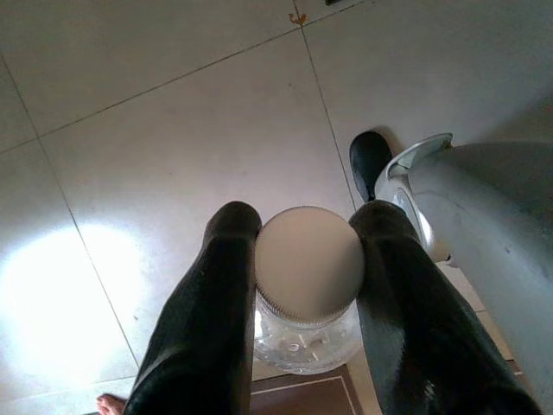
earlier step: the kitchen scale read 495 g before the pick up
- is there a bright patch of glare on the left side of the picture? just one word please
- yes
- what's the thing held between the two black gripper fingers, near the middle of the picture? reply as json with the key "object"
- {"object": "clear jar with a round lid"}
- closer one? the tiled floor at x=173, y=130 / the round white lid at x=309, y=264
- the round white lid
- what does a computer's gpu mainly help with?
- rendering graphics
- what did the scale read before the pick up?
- 495 g
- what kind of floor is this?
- pale tiled floor
